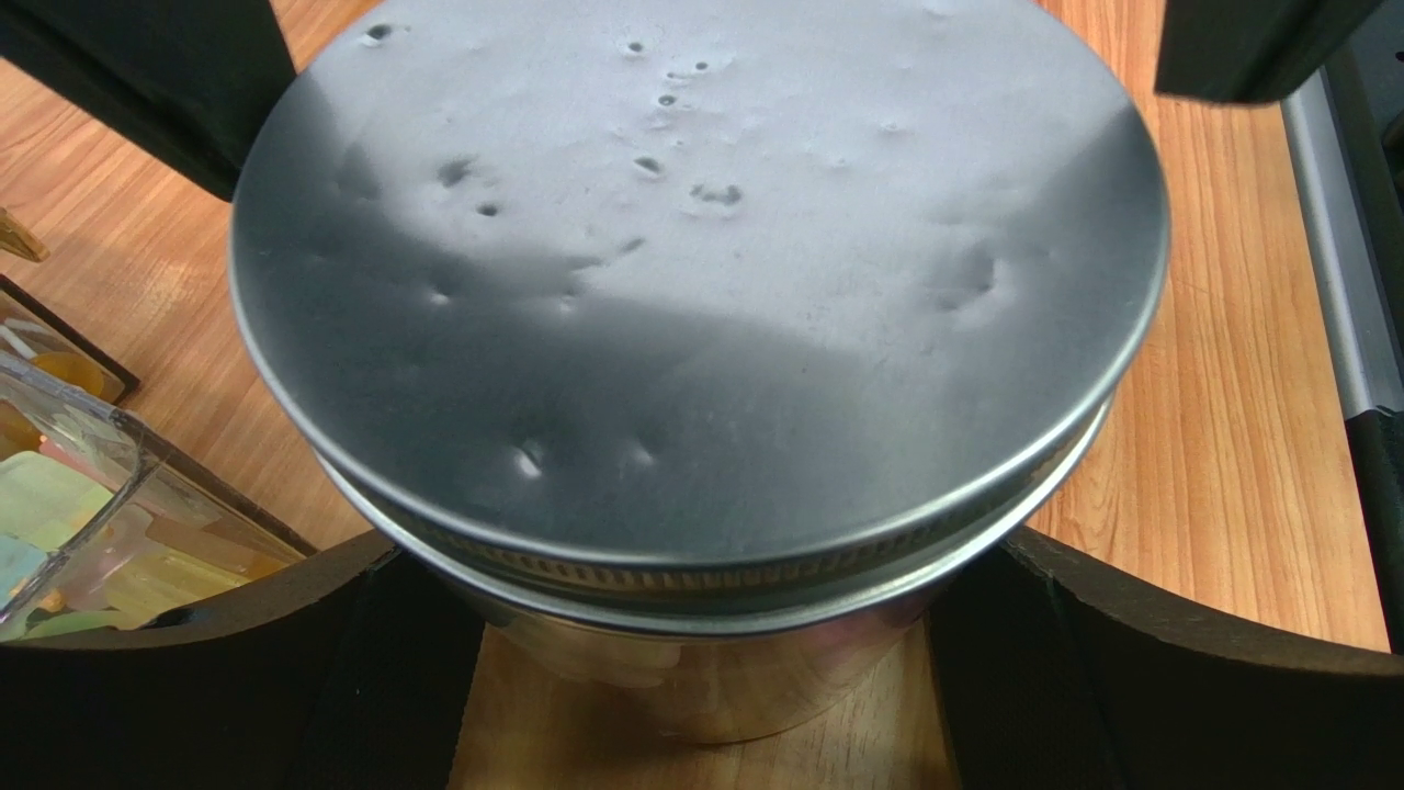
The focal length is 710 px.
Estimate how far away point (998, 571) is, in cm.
9.6
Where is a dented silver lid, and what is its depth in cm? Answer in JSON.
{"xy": [693, 280], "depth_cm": 5.8}
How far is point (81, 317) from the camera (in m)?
0.188
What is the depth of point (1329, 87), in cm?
21.6
